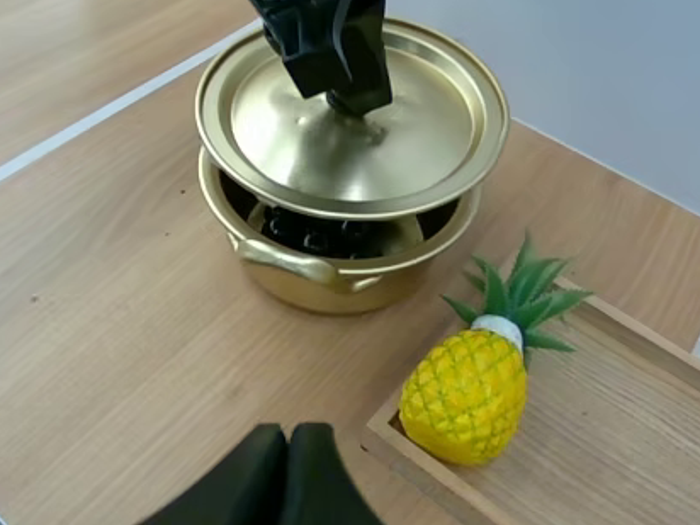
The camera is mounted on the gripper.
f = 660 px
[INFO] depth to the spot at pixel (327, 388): 375 mm
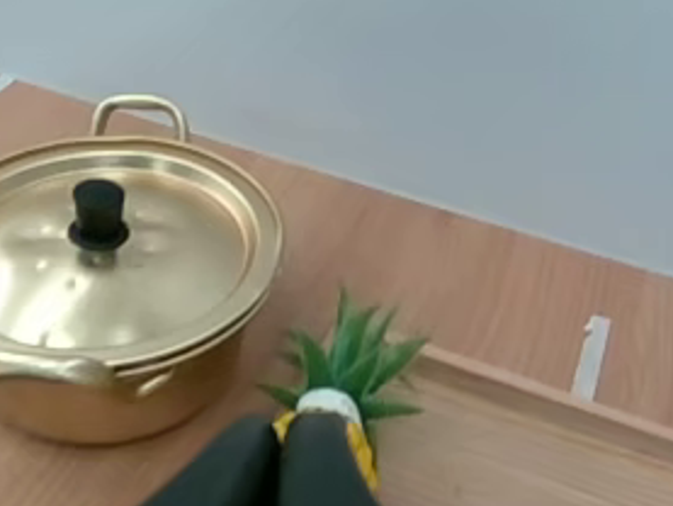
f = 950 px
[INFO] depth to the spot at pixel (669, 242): 565 mm
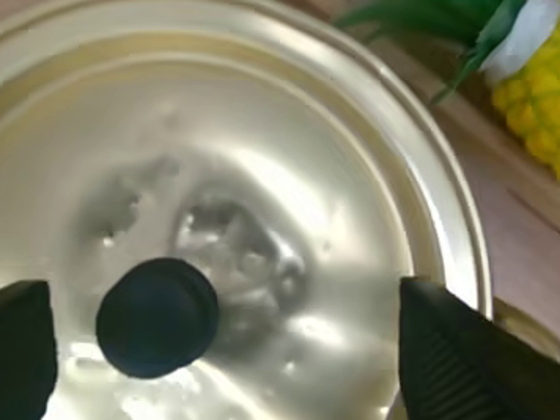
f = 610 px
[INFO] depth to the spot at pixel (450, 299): 105 mm
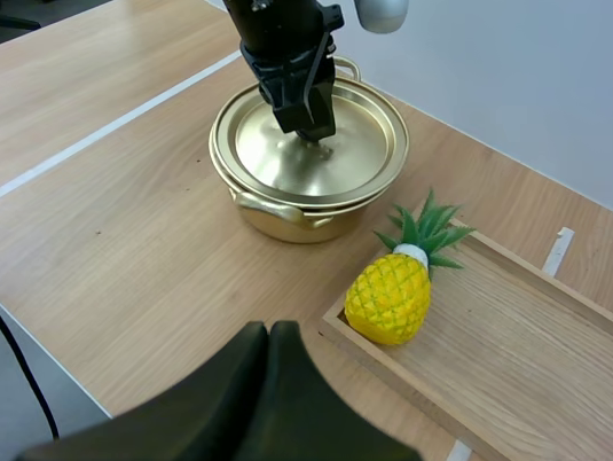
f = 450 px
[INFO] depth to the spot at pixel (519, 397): 327 mm
